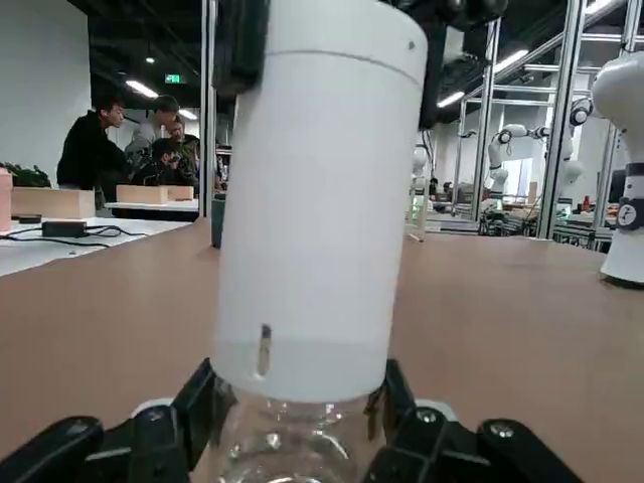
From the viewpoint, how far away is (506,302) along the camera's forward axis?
20.79 inches

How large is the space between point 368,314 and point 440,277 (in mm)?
583

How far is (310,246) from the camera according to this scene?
0.351ft

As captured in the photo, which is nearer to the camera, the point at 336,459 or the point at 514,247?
the point at 336,459

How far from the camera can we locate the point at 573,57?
1.29m

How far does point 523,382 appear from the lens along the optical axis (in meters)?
0.30

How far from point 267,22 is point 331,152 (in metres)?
0.04

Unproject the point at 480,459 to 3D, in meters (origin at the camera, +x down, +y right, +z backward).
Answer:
(0.051, 0.038, -0.094)

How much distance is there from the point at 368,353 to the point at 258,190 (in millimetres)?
58

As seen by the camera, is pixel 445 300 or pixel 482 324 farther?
pixel 445 300

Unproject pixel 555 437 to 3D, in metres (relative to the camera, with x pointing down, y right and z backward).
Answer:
(0.115, 0.140, -0.233)

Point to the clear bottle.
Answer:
[292,455]

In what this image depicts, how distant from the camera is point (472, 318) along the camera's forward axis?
0.45 meters

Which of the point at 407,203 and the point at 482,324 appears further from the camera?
the point at 482,324

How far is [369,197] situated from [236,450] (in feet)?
0.28

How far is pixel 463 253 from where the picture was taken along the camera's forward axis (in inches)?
36.64

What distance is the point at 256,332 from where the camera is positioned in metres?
0.11

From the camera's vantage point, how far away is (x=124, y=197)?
219.2 centimetres
